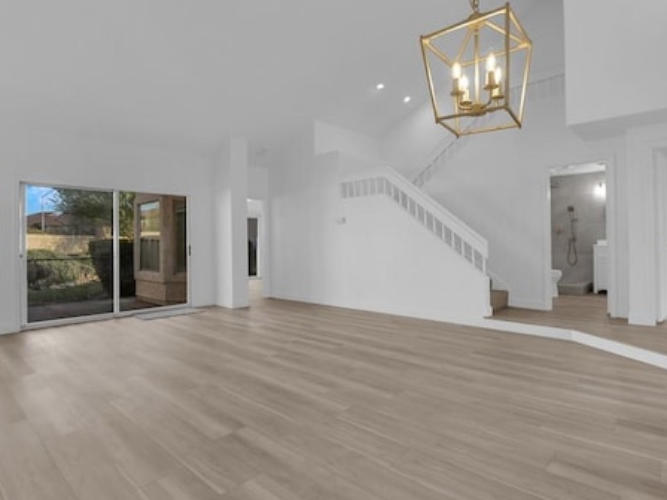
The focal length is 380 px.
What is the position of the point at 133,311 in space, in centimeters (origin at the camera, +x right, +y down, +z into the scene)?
(-329, 101, 628)

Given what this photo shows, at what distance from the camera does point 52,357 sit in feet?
12.5

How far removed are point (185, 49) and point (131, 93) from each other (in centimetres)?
101

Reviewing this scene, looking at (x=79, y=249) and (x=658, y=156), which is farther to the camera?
(x=79, y=249)

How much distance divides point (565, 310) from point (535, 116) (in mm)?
2936

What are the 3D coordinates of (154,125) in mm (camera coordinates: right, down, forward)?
(-2775, -1933, 5826)

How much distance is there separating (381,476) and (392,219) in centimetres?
453

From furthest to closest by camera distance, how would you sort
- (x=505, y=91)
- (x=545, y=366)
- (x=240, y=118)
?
(x=240, y=118) > (x=545, y=366) > (x=505, y=91)

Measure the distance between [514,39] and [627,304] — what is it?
397 cm

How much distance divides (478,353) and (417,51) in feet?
17.5

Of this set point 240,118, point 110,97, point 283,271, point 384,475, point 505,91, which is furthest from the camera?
point 283,271

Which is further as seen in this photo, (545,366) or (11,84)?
(11,84)

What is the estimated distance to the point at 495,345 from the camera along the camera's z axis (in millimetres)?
4012

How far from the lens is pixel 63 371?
3396 mm

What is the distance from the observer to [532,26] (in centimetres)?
658

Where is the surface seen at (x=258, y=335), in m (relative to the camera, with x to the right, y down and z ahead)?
(-0.92, 1.05, 4.68)

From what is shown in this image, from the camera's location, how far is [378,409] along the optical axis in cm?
250

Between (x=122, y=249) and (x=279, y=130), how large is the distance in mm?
3393

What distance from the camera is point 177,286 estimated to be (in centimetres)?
701

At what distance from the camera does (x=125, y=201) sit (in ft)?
20.3

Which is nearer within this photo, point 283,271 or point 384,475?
point 384,475

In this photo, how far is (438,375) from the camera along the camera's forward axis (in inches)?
123

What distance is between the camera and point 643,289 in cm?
434
